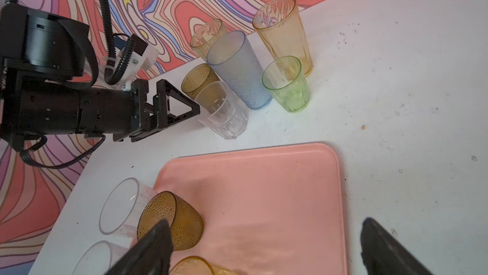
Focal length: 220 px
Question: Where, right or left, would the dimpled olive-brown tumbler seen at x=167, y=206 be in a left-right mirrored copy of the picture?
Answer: Right.

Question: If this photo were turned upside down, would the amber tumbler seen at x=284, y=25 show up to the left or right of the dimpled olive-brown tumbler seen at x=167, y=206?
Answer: Left.

